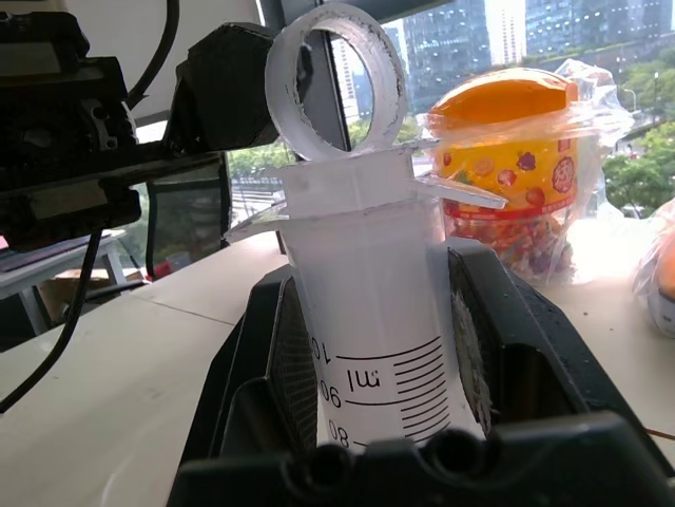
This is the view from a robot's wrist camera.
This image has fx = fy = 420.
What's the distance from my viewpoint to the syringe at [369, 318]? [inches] About 3.3 inches from the camera.
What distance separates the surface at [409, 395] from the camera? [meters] Close to 0.089 meters.
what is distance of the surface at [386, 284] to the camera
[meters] 0.083 meters from the camera.
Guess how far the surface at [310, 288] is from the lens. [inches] 3.5 inches, roughly.
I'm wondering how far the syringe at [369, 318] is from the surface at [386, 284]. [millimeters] Looks like 8 millimeters.
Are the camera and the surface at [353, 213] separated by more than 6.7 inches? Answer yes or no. no
